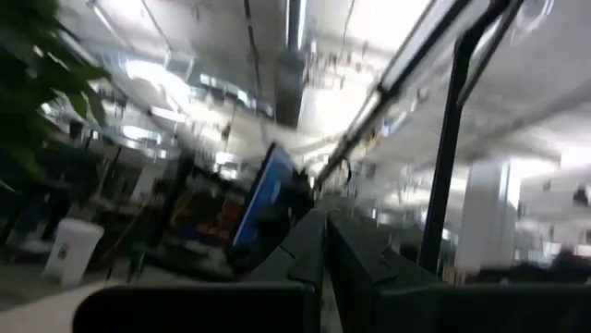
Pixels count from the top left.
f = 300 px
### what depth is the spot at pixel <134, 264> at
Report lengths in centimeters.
About 112.4 centimeters.

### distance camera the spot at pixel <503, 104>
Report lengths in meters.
About 2.758 meters.

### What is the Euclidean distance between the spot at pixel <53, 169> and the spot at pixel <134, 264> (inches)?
About 151.0 inches.

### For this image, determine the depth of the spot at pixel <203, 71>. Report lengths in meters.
About 3.615 meters.

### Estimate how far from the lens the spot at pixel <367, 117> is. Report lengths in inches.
About 132.3 inches.

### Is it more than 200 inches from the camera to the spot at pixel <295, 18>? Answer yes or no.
No.

